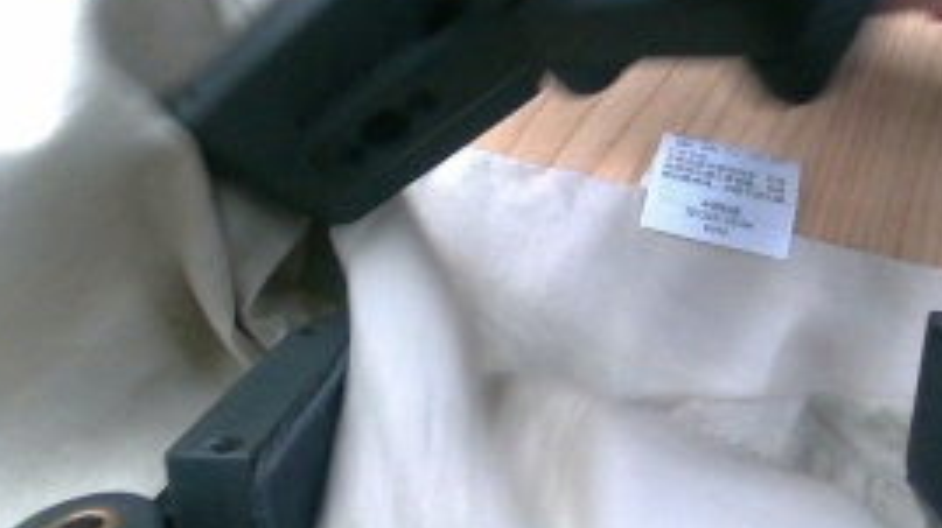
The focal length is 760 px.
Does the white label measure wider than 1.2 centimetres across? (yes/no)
yes
